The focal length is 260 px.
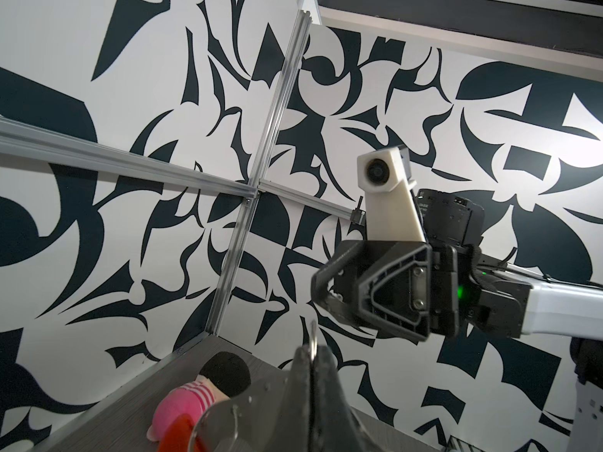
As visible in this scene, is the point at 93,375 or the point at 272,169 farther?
the point at 272,169

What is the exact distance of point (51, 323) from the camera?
0.394 m

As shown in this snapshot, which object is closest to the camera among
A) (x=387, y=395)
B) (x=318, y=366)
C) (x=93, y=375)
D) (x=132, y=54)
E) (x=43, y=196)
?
(x=318, y=366)

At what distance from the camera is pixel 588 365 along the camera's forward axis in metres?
0.354

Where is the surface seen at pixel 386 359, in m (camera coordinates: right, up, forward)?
(0.241, -0.349, 0.734)

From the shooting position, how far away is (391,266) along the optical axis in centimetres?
16.8

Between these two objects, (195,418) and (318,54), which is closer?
(195,418)

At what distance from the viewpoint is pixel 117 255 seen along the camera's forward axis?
18.14 inches

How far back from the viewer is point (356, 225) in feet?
2.461

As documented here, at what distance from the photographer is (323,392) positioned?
71mm

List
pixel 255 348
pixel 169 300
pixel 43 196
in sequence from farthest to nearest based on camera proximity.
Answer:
pixel 255 348 → pixel 169 300 → pixel 43 196

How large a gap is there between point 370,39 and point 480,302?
75.9 cm

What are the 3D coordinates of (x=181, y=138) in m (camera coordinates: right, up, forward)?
(-0.228, 0.158, 0.497)

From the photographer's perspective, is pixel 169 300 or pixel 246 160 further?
pixel 246 160

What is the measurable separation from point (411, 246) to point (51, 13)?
0.424 meters

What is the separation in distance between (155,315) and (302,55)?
30.74 inches

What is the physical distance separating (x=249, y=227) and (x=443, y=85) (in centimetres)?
68.3

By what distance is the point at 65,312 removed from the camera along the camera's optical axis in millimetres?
408

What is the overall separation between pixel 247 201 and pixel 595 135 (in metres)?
0.929

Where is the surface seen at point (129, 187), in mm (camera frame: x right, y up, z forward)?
(-283, 61, 437)

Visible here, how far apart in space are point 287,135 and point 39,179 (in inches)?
23.25

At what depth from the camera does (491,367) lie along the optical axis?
0.669 meters

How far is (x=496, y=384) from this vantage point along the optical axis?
666 mm
